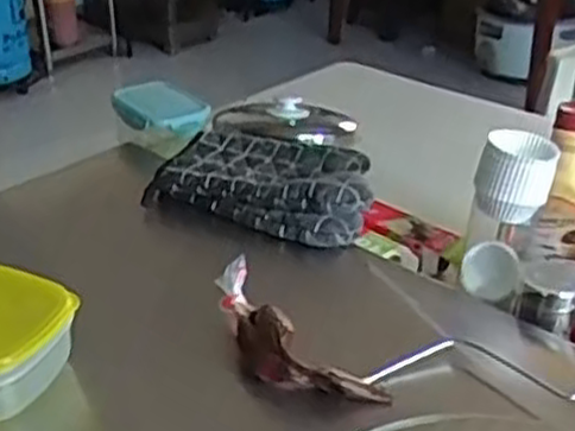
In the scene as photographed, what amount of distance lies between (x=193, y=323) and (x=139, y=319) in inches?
2.76

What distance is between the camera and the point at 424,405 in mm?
784

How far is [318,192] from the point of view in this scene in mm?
974

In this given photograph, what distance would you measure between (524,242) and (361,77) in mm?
834

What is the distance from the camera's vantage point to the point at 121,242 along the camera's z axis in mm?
1059

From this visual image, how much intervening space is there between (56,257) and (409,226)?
0.433 m

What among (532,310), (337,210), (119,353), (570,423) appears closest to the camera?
(570,423)

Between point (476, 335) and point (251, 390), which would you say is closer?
point (251, 390)

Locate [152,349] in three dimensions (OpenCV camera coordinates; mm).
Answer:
(-168, 167, 1089)

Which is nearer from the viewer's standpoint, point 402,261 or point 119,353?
point 402,261

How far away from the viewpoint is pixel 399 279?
957 millimetres

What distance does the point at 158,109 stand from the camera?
122.0 centimetres

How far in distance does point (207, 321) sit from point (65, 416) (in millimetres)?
284

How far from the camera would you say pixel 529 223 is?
0.929 m

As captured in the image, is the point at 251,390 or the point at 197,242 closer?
the point at 251,390

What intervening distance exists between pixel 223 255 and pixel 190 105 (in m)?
0.295

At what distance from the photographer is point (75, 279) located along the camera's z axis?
1.088 meters

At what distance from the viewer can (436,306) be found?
3.029 ft

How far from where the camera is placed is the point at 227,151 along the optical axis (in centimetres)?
111.4

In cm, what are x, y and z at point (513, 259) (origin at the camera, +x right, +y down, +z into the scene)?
(23.3, 4.6, 93.4)

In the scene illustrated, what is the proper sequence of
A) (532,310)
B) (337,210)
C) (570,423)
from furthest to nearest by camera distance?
(337,210) → (532,310) → (570,423)

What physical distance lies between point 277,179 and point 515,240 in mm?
281

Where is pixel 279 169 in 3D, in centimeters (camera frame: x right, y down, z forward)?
(-1.0, -5.7, 108.3)
